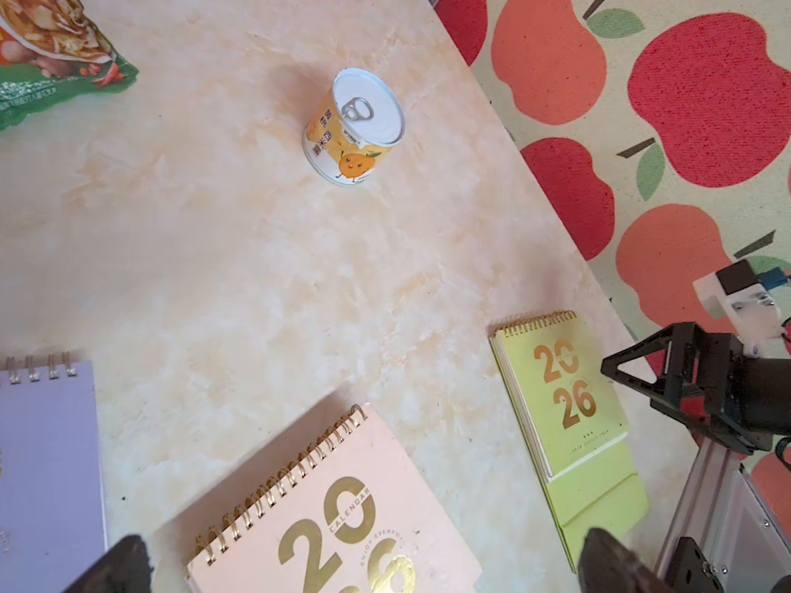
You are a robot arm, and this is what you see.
how far is the small can at x=354, y=127 in front of gripper along the direction its pointing
Report lengths in inches. A rough figure will do. Tell me briefly.

13 inches forward.

The yellow-green calendar at x=568, y=409 sideways from the fingers: how far? Report lengths in inches. A rough figure will do. Tell me briefly.

Probably 8 inches right.

Ignoring left-right and up-down, how far ahead of the fingers along the approach axis is the yellow-green calendar at x=568, y=409? Report lengths in inches. A rough figure will do. Tell me briefly.

It's 12 inches.

